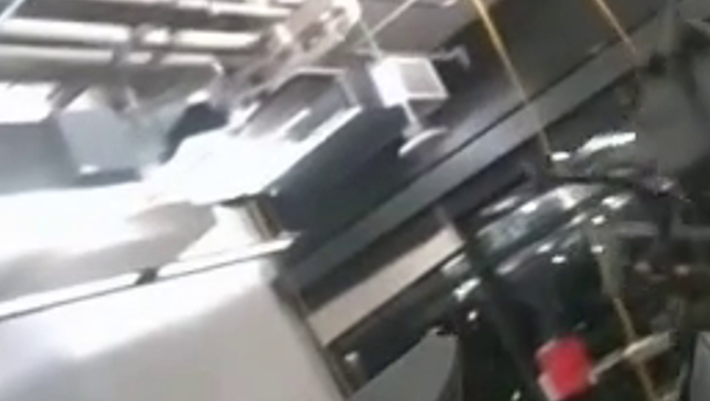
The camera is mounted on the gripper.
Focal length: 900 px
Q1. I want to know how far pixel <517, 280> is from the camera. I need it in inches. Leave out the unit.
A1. 198.9

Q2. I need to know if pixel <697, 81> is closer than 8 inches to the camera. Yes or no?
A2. No.

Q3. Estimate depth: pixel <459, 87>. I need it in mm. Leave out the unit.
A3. 5209

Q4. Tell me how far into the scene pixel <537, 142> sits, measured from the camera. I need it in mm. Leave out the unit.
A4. 4954

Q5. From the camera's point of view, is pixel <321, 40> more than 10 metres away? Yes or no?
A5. No.

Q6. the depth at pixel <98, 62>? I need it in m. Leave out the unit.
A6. 3.898

